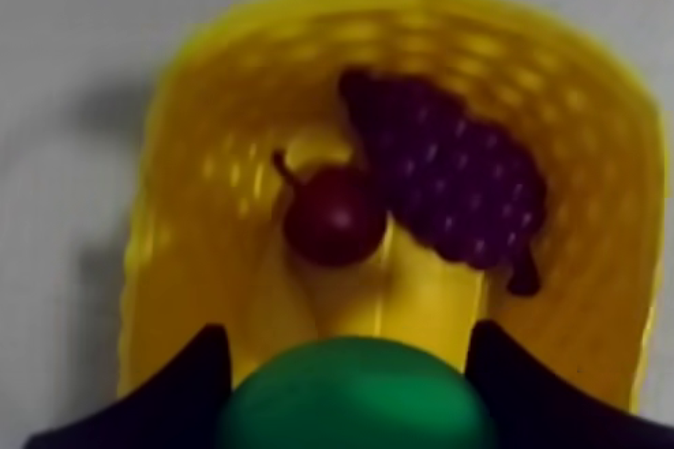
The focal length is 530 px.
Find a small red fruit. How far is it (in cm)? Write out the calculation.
Pixel: (333, 216)
Edges: (320, 265), (333, 166)
Size in the image = √((333 - 320)² + (265 - 166)²) = 100 px
Actual size ≈ 4.9 cm
Distance = focal length · actual size / size in the image = 530 · 4.9 / 100 = 26.0 cm
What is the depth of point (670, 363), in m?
0.268
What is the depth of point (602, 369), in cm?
18.4
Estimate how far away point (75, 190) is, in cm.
31.4
